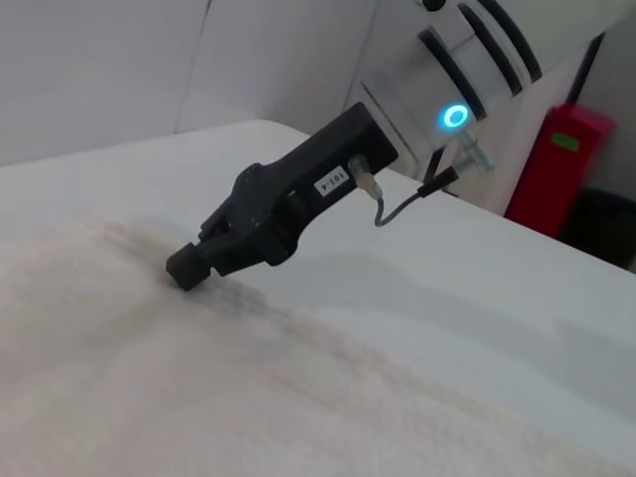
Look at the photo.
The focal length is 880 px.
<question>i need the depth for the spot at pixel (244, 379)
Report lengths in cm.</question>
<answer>around 44.6 cm</answer>
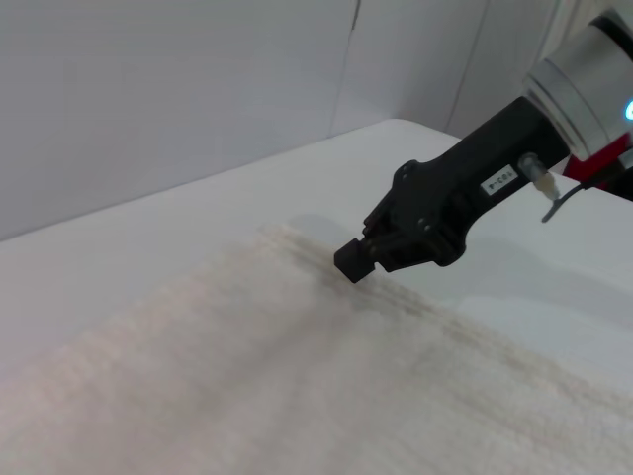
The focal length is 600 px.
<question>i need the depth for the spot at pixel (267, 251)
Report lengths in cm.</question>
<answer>around 40.4 cm</answer>
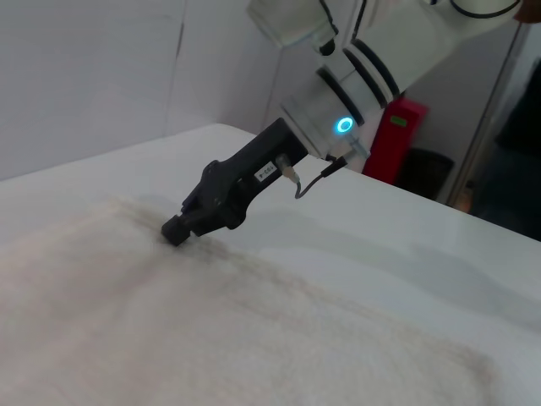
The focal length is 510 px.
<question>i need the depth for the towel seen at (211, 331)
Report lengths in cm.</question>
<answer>around 37.0 cm</answer>
